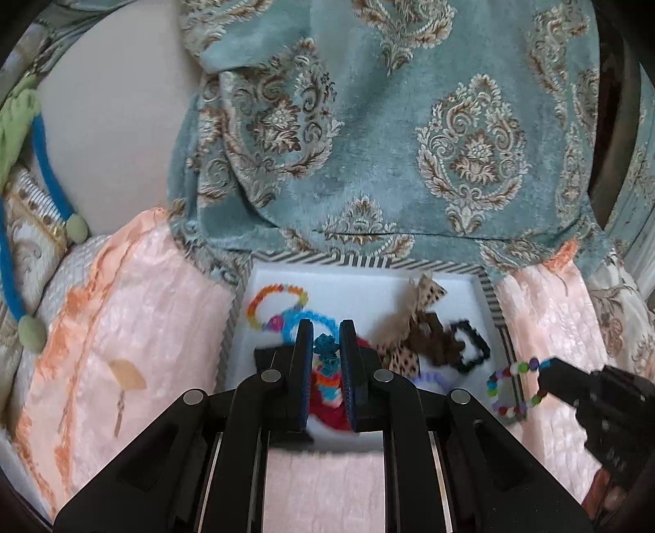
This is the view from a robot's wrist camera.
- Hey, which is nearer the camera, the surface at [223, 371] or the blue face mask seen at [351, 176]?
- Not in the image.
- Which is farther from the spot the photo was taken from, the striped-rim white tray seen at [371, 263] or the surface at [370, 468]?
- The striped-rim white tray seen at [371, 263].
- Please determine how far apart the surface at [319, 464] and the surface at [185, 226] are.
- 14 inches.
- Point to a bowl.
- Can't see any bowl.
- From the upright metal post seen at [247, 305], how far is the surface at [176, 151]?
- Can't see any upright metal post.
